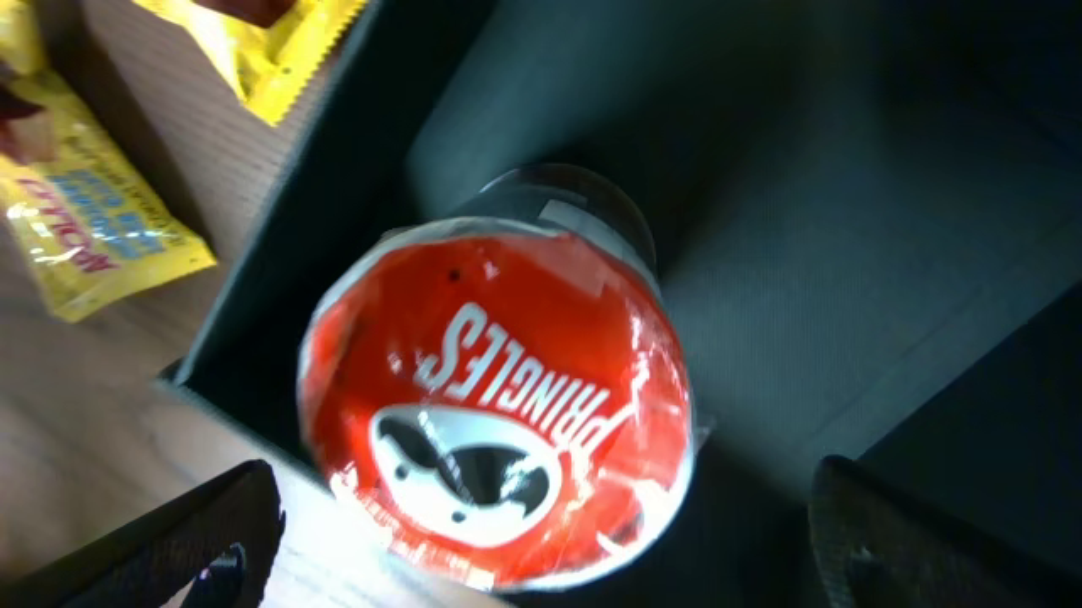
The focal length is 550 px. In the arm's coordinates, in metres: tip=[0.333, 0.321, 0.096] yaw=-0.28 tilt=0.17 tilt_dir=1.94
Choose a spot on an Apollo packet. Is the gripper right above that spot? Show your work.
Apollo packet: at (107, 245)
Where the gripper would land: (534, 502)
Gap right in the image ~ -0.151 m
Gap up in the image ~ 0.026 m
Image right, in the arm's axes = (cos(yaw), sin(yaw)) = (cos(-0.28), sin(-0.28)) = (0.961, -0.276)
Image up, in the arm's axes = (-sin(yaw), cos(yaw)) = (0.276, 0.961)
Move = gap right * image right + gap up * image up = -0.151 * (0.961, -0.276) + 0.026 * (0.276, 0.961) = (-0.138, 0.067) m
Target = tip + move = (0.333, 0.321) + (-0.138, 0.067) = (0.195, 0.388) m
Distance to move = sqrt((-0.138)**2 + 0.067**2) = 0.153 m
Lined up (within 0.02 m)? 0.153 >= 0.02, so no
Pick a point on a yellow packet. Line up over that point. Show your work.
Yellow packet: at (264, 39)
Where the gripper would land: (534, 502)
Gap right in the image ~ -0.084 m
Gap up in the image ~ 0.086 m
Image right, in the arm's axes = (cos(yaw), sin(yaw)) = (cos(-0.28), sin(-0.28)) = (0.961, -0.276)
Image up, in the arm's axes = (-sin(yaw), cos(yaw)) = (0.276, 0.961)
Move = gap right * image right + gap up * image up = -0.084 * (0.961, -0.276) + 0.086 * (0.276, 0.961) = (-0.057, 0.106) m
Target = tip + move = (0.333, 0.321) + (-0.057, 0.106) = (0.276, 0.427) m
Distance to move = sqrt((-0.057)**2 + 0.106**2) = 0.120 m
Lined up to begin with (within 0.02 m)? 0.120 >= 0.02, so no
